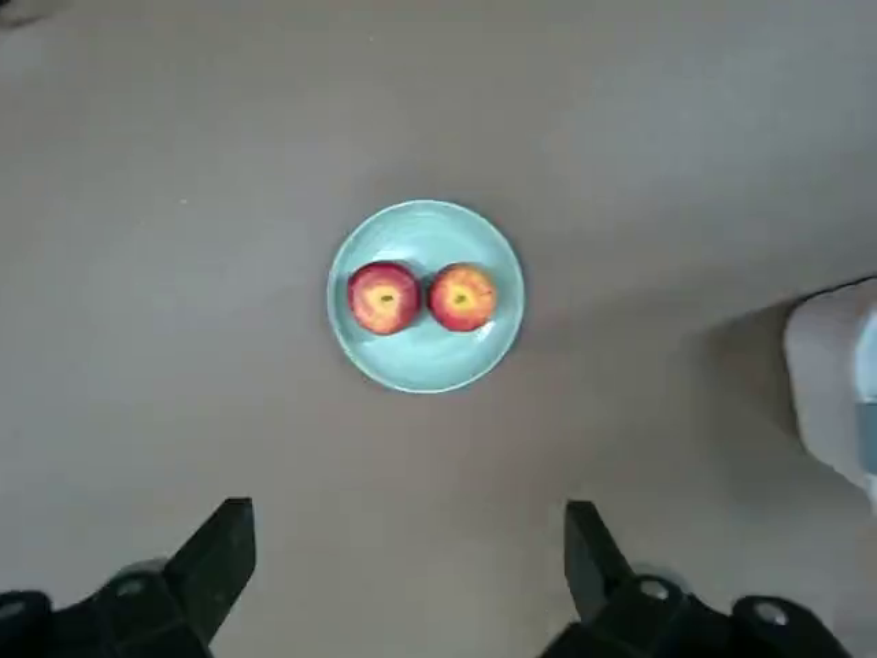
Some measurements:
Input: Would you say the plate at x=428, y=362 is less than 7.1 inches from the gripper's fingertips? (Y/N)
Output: N
